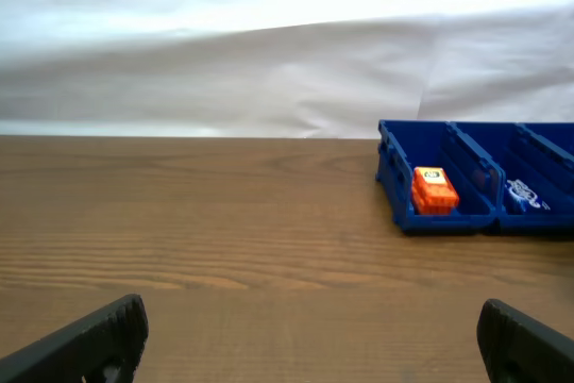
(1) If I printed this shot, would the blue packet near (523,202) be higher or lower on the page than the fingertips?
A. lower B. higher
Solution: B
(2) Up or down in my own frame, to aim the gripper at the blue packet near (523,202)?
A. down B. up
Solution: A
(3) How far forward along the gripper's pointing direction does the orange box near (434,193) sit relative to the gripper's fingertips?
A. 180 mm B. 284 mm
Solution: B
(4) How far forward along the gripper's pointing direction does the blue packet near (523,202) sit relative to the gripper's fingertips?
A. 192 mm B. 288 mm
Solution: B
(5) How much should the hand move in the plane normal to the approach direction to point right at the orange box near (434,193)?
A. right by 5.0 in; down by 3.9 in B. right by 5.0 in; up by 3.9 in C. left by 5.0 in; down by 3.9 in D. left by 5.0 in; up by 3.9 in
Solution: A
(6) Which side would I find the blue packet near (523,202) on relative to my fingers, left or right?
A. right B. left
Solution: A
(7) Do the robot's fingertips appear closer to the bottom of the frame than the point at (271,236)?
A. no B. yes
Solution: B
